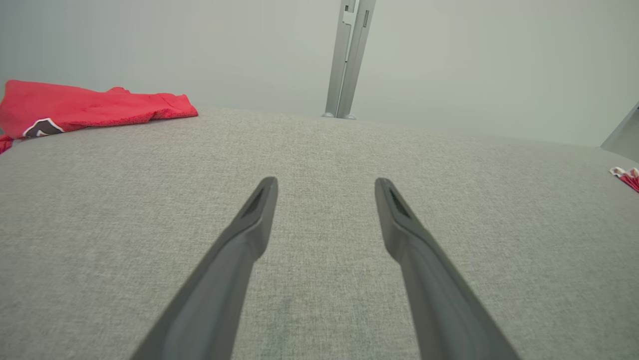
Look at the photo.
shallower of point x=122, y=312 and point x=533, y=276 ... point x=122, y=312
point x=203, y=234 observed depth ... 18.1 centimetres
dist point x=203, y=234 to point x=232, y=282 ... 13.1 centimetres
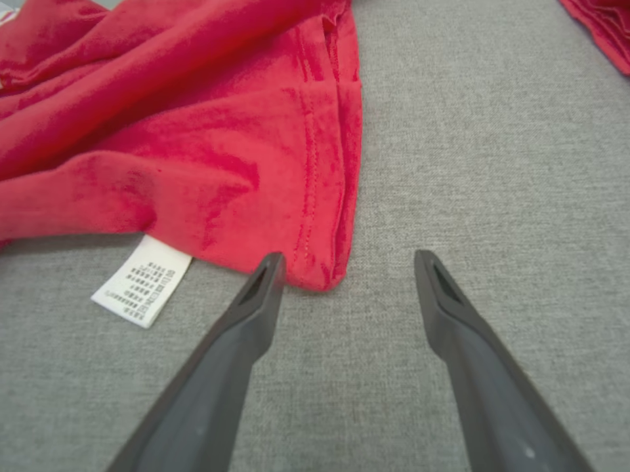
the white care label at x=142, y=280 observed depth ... 12.8 centimetres
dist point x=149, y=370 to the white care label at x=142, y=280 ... 3.4 centimetres
